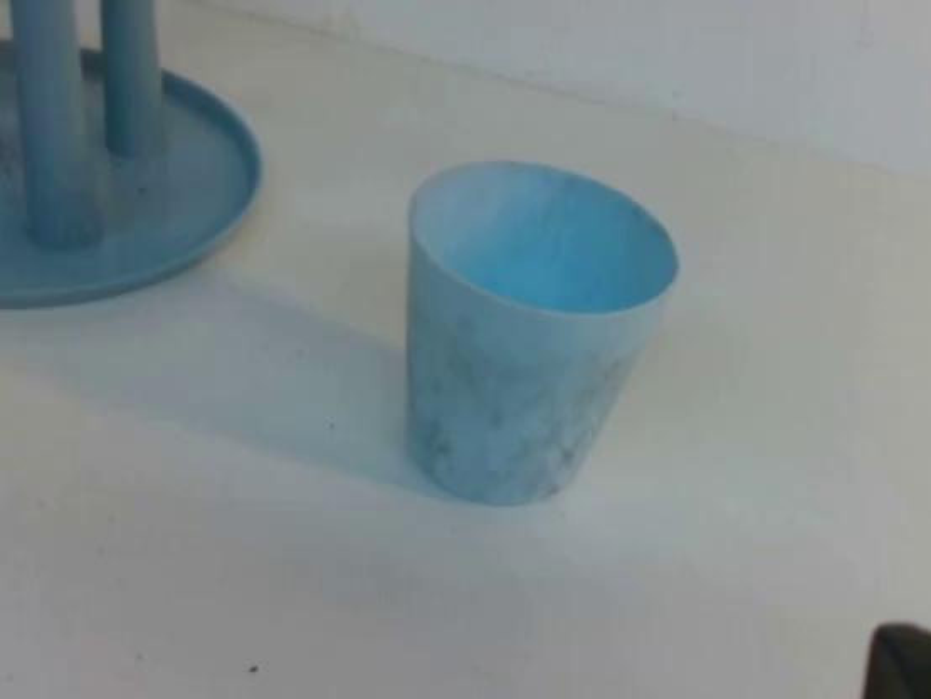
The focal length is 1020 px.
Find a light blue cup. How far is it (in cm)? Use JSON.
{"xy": [530, 326], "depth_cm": 25.9}
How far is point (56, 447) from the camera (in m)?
0.302
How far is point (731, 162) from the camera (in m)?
0.548
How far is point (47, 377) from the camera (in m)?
0.322
